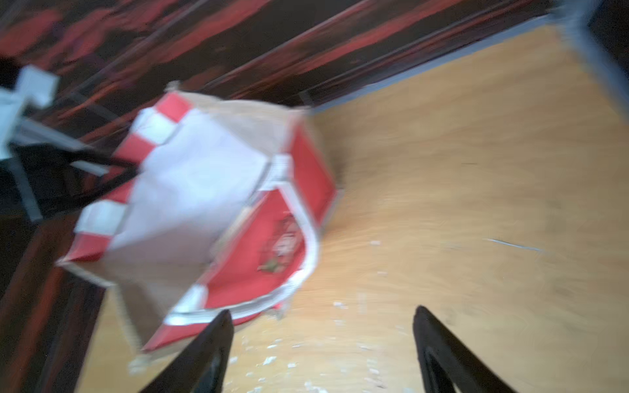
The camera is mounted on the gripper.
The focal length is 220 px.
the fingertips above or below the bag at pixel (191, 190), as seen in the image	Below.
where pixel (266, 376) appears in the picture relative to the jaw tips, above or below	Below.
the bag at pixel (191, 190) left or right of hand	Left.
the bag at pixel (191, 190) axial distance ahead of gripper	232 millimeters.
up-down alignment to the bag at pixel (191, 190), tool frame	Down 52 millimeters.
